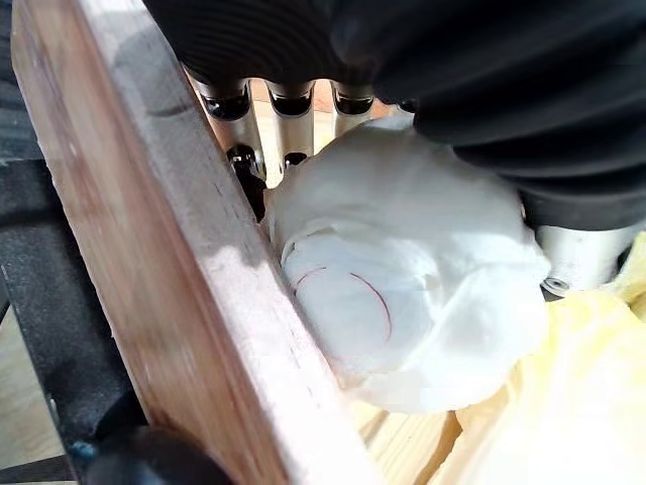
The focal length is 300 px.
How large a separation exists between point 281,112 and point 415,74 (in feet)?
0.29

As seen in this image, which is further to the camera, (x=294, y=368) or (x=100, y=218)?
(x=100, y=218)

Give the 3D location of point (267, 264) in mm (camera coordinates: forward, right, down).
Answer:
(69, -14, 3)

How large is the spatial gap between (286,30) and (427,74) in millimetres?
33

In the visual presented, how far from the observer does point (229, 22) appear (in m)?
0.06

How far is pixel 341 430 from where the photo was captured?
0.07 metres

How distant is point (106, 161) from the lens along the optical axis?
82mm

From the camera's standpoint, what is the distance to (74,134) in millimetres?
94

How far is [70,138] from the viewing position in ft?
0.32

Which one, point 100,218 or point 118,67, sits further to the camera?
point 100,218

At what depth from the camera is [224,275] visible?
0.07 m

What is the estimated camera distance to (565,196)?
0.190 ft

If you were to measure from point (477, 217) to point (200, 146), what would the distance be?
0.07 meters

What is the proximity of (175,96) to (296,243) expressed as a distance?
45 millimetres

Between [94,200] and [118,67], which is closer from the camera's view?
[118,67]

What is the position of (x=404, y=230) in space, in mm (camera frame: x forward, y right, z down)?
(68, 16, -5)

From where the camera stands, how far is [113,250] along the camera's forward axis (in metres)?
0.10

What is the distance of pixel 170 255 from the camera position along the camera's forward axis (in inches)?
2.75

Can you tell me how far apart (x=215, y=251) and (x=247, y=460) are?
4.7cm

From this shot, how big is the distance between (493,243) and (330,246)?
3.6 centimetres

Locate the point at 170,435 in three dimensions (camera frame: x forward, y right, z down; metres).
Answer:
(0.090, -0.047, 0.054)
